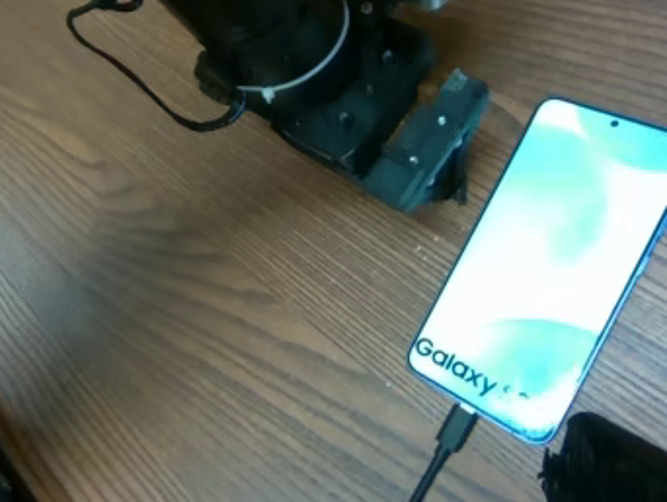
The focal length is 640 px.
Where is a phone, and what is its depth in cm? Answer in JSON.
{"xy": [580, 209], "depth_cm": 30.5}
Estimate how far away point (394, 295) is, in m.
0.341
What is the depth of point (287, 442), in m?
0.347
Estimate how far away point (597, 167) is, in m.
0.307
